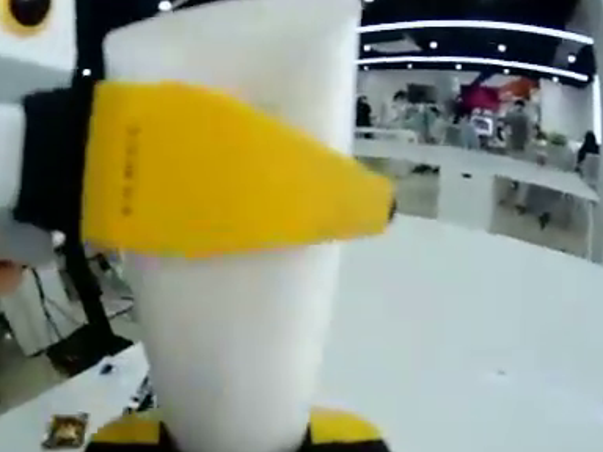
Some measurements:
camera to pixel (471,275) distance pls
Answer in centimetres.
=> 62.9
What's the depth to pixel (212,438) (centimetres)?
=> 6.5
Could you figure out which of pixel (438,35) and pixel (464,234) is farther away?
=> pixel (438,35)
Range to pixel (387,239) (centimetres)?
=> 82.6
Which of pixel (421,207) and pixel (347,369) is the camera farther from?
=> pixel (421,207)
